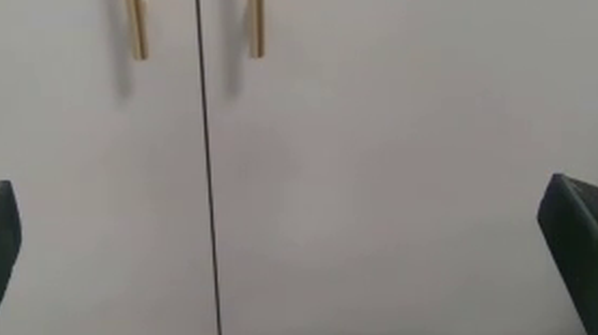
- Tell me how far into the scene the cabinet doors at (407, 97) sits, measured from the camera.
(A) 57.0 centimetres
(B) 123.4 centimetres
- A
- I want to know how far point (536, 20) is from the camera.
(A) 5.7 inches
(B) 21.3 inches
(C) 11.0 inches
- B
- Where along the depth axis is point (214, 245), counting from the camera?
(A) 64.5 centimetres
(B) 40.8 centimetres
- A
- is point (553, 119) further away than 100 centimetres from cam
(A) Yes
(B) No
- B
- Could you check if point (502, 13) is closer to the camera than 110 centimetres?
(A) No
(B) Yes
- B
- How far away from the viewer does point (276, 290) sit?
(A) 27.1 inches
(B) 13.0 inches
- A
